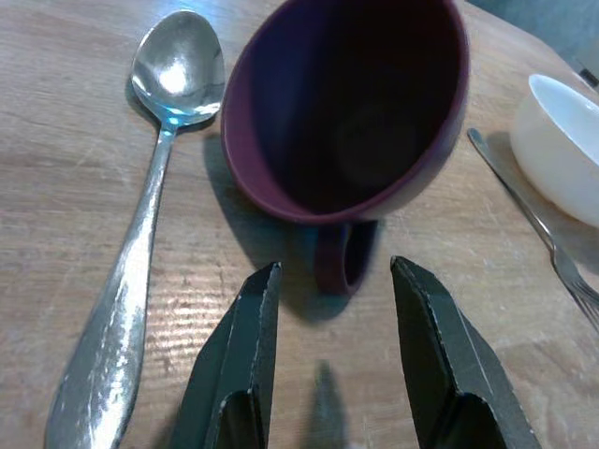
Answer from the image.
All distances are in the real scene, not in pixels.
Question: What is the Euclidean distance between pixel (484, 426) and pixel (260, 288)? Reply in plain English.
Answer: The straight-line distance between pixel (484, 426) and pixel (260, 288) is 5.3 centimeters.

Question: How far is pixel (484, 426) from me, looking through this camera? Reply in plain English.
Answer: Relative to the camera, pixel (484, 426) sits at a depth of 6.2 centimeters.

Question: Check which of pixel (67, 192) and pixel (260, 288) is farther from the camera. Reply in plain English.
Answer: Between pixel (67, 192) and pixel (260, 288), the one lying at greater depth is pixel (67, 192).

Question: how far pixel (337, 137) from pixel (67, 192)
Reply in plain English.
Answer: The distance of pixel (337, 137) from pixel (67, 192) is about 11.3 centimeters.

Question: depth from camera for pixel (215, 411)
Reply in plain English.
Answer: The depth of pixel (215, 411) is 6.1 centimeters.

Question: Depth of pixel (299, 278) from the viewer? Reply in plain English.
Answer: The z-distance from the camera to pixel (299, 278) is 14.8 centimeters.

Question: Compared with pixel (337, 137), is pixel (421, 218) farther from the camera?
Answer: Yes

